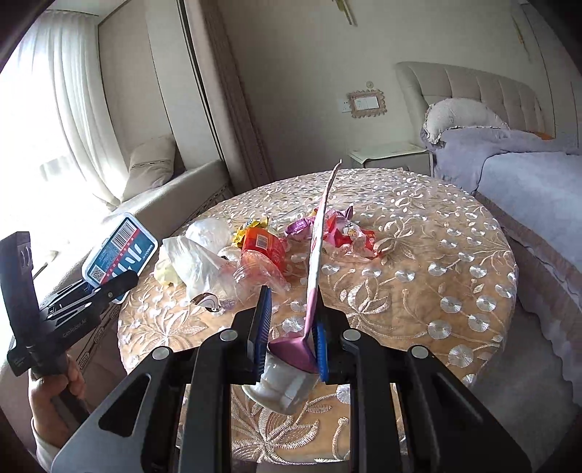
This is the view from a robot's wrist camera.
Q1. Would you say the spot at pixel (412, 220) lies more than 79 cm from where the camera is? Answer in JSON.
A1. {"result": false}

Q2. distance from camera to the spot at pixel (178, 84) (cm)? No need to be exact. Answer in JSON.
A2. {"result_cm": 91}

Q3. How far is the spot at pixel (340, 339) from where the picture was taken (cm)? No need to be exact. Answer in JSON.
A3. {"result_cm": 8}

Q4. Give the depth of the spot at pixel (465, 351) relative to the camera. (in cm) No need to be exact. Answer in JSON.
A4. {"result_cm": 13}

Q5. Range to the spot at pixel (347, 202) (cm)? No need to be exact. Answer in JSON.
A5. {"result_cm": 46}

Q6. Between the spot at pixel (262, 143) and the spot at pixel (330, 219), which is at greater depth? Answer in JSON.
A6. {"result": "spot at pixel (262, 143)"}

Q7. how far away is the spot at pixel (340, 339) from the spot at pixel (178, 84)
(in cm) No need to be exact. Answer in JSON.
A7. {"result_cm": 139}

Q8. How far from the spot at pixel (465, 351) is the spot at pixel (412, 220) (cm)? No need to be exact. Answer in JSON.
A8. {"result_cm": 25}

